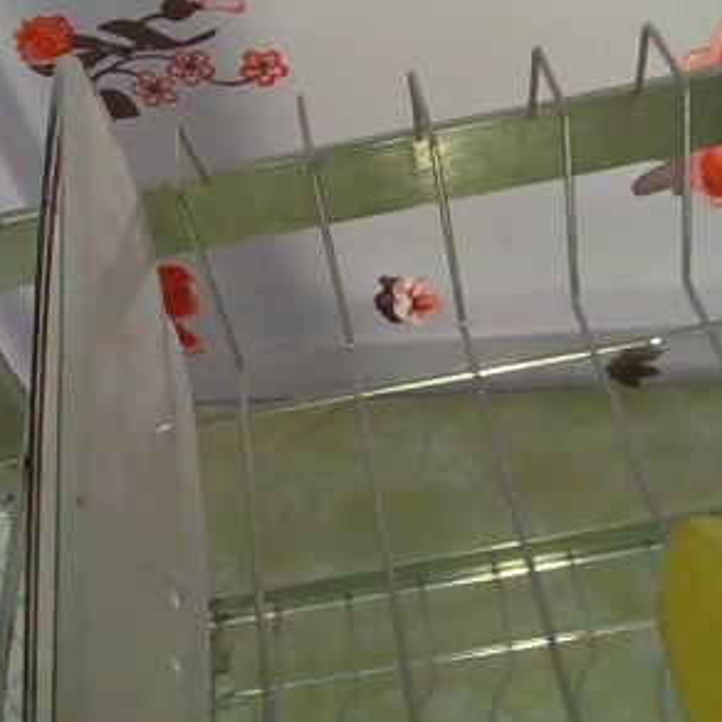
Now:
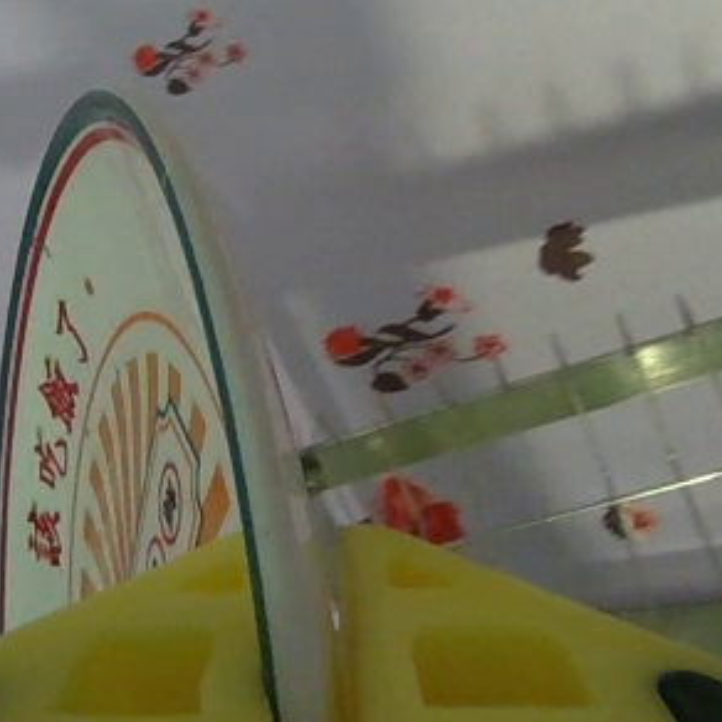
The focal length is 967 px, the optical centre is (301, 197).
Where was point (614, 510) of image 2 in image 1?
[389, 289]
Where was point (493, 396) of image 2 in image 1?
[281, 168]
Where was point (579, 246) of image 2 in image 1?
out of view
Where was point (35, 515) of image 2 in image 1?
moved
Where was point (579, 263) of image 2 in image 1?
out of view
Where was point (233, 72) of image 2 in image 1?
out of view
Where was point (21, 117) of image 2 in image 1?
out of view
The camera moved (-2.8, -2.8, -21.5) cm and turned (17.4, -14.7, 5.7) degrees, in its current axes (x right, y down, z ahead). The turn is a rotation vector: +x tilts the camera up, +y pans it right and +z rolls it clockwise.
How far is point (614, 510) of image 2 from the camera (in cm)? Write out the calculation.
Match in image 1: (389, 289)
Lens distortion: small
With the camera's turn undone = (389, 289) rotated by (-17.4, 14.7, -5.7) degrees = (698, 597)
Disparity in y = 597 − 510 = 87 px
Pixels from centre = 597 − 197 = 400 px
Depth = (focal length × move down − pixels from centre × move ahead) / disparity = (967 × (-2.8) − 400 × (-21.5)) / 87 = (-2707.6 − (-8600)) / 87 = 5892.4 / 87 = 67.7 cm
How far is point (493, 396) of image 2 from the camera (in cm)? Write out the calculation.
Match in image 1: (281, 168)
Lens distortion: small
With the camera's turn undone = (281, 168) rotated by (-17.4, 14.7, -5.7) degrees = (552, 462)
Disparity in y = 462 − 396 = 66 px
Pixels from centre = 462 − 197 = 265 px
Depth = (focal length × move down − pixels from centre × move ahead) / disparity = (967 × (-2.8) − 265 × (-21.5)) / 66 = (-2707.6 − (-5697.5)) / 66 = 2989.9 / 66 = 45.3 cm
